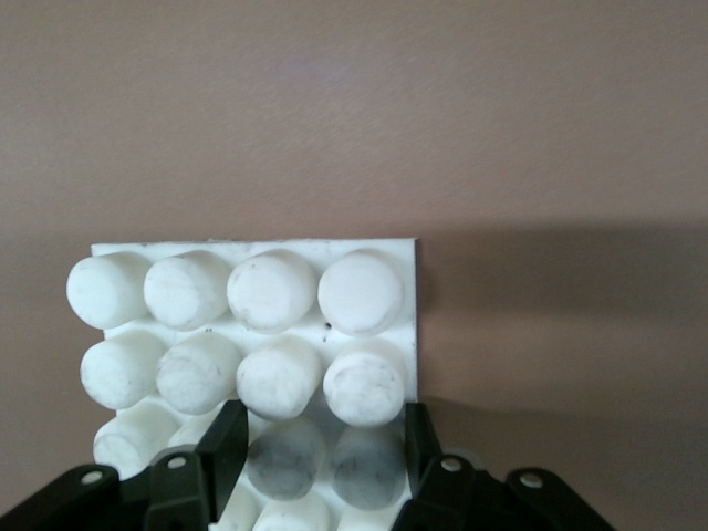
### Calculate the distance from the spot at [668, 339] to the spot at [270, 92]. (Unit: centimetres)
15.5

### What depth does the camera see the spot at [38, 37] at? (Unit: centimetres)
16.5

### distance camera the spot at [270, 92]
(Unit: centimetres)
14.9

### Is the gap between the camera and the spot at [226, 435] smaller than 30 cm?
yes

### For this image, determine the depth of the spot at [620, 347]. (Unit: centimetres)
13.8

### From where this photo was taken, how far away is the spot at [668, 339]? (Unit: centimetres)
13.4

